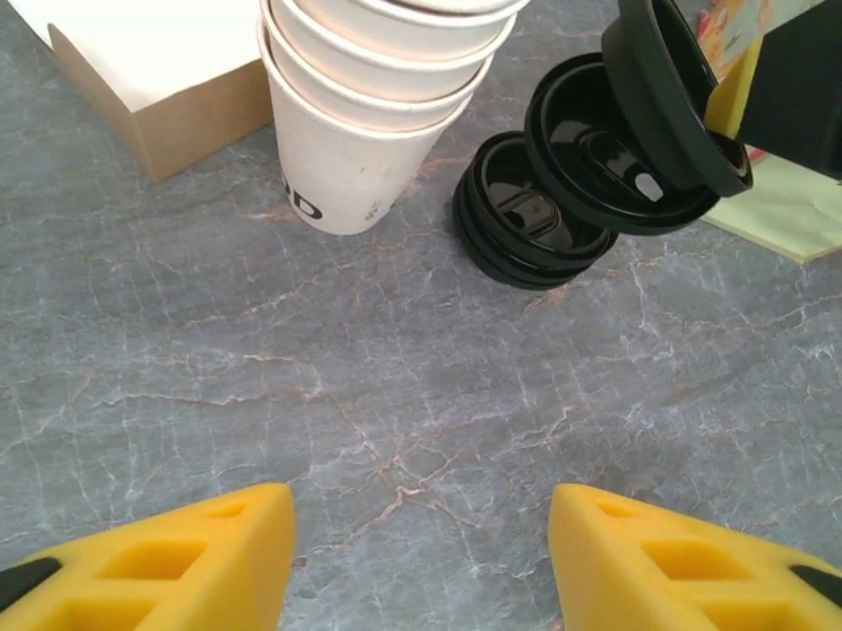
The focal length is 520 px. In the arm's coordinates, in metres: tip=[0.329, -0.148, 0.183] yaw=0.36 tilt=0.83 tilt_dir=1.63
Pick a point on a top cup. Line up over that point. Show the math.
Top cup: pixel (392, 29)
Spot straight below the gripper: (318, 499)
Gap right in the picture: about -0.002 m
Gap up in the picture: about 0.127 m
Picture right, in the arm's axes = (cos(yaw), sin(yaw)) = (cos(0.36), sin(0.36)) = (0.936, 0.352)
Picture up, in the arm's axes = (-sin(yaw), cos(yaw)) = (-0.352, 0.936)
Move = gap right * picture right + gap up * picture up = -0.002 * (0.936, 0.352) + 0.127 * (-0.352, 0.936) = (-0.047, 0.118) m
Goal = tip + move = (0.329, -0.148) + (-0.047, 0.118) = (0.282, -0.030) m
Length of the move = sqrt((-0.047)^2 + 0.118^2) = 0.127 m
Lined up already (within 0.02 m)? 0.127 >= 0.02, so no
